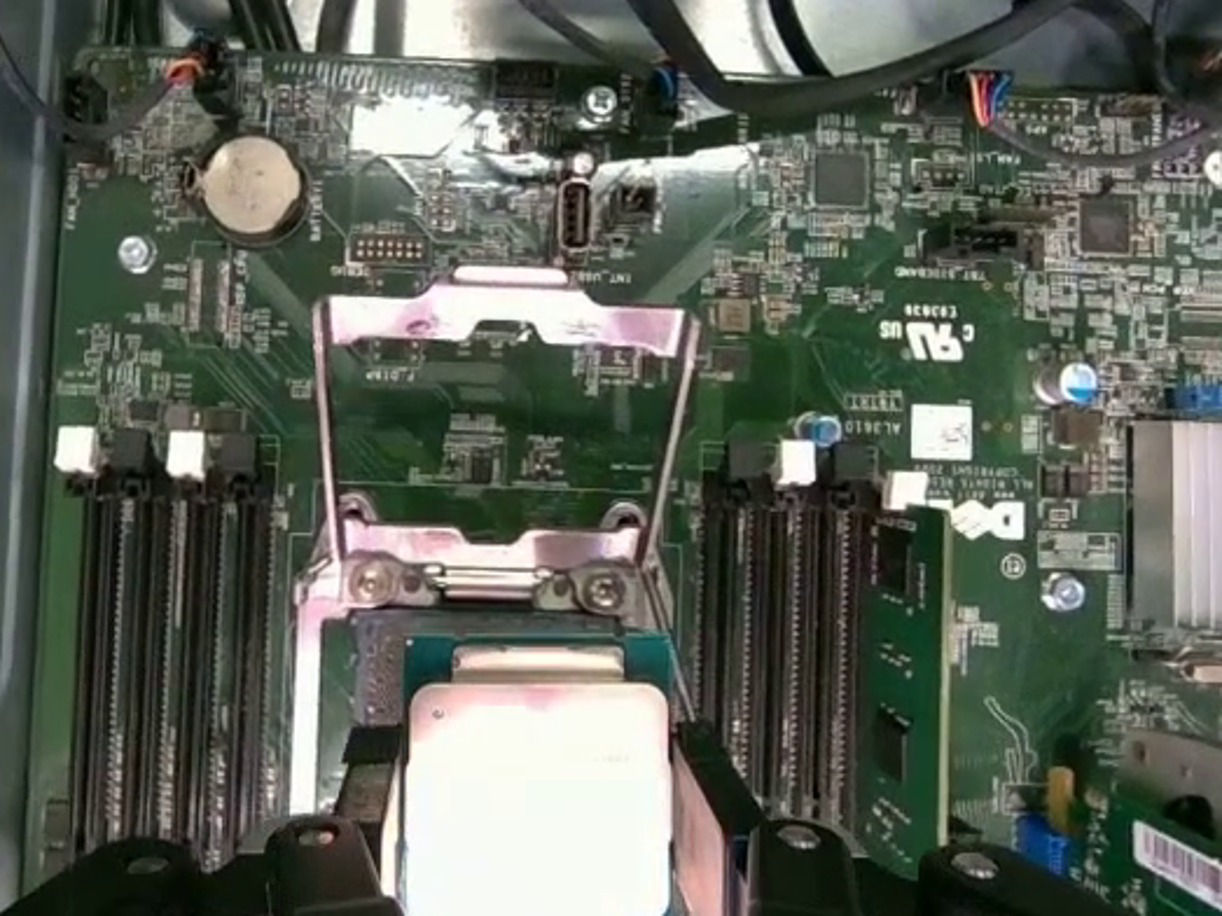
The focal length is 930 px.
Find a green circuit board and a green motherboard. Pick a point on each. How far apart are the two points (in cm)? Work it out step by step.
Green circuit board: at (802, 239), depth ≈ 19.5 cm
Green motherboard: at (896, 286), depth ≈ 19.5 cm
Offset across the image ≈ 2.2 cm
Depth offset = 19.5 − 19.5 = 0.0 cm
Total distance = √(offset across the image² + depth offset²) = √(2.2² + 0.0²) = 2.2 cm
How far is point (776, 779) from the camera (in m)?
0.185
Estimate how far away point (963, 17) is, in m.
0.212
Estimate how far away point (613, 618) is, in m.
0.183
